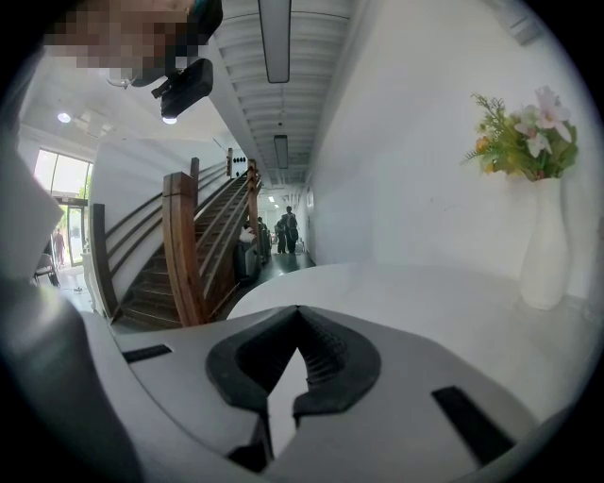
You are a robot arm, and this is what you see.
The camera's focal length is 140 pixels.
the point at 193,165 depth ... 2.58 m
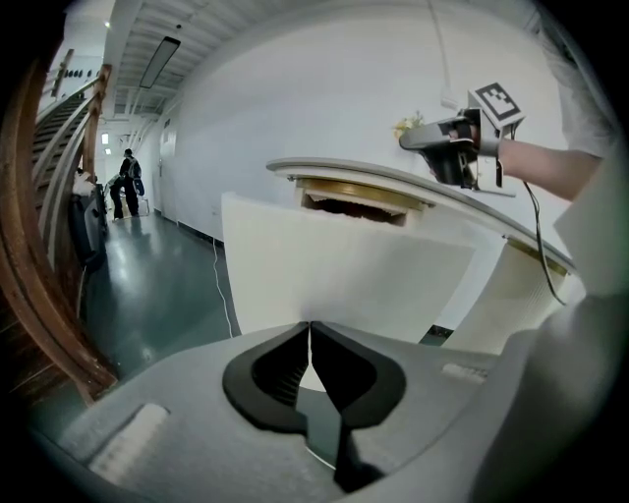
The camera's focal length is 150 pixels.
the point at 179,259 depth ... 1.10 m
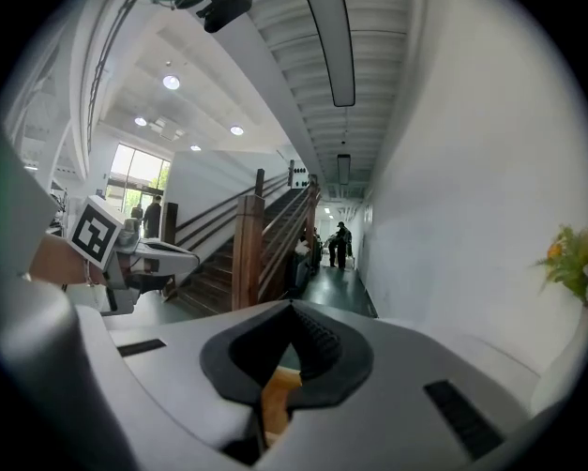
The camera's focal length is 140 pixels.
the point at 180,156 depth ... 1.55 m
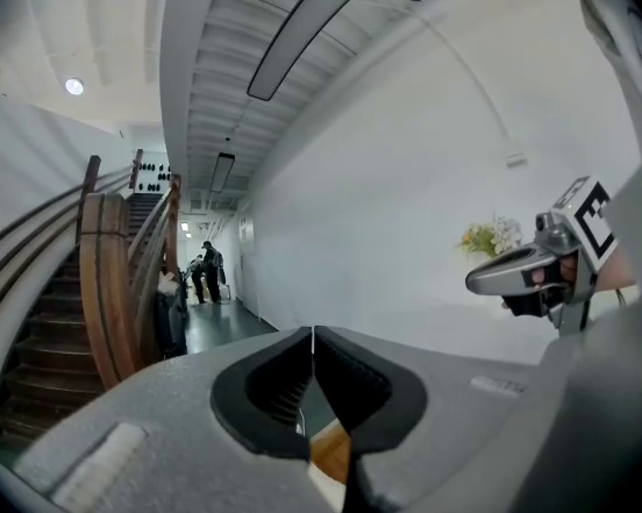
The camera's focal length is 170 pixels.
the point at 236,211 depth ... 3.68 m
